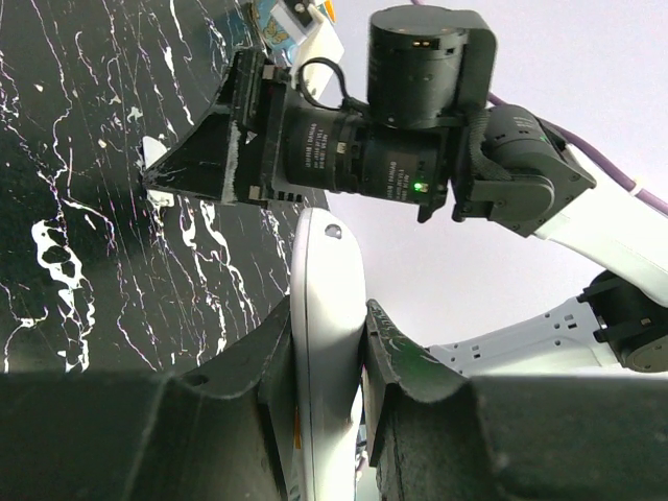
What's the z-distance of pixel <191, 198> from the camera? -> Approximately 14.9 inches
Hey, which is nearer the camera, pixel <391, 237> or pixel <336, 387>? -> Pixel <336, 387>
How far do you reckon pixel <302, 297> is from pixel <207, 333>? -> Approximately 10.6 inches
